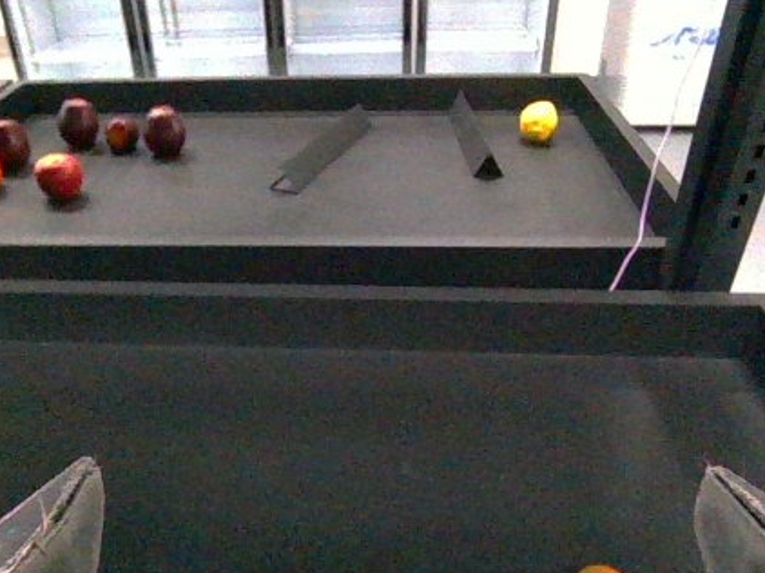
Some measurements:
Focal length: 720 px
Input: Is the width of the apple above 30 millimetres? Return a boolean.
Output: True
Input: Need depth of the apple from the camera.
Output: Approximately 1153 millimetres
